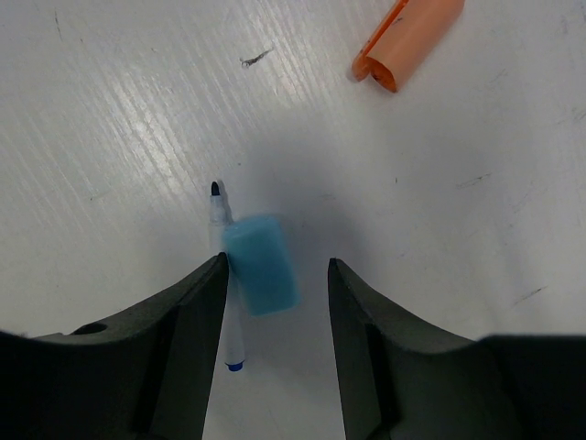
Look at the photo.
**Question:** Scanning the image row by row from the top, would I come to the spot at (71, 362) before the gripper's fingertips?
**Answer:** no

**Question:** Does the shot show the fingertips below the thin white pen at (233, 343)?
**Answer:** no

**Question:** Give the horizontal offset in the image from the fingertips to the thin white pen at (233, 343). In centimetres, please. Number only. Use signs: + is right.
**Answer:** -2.2

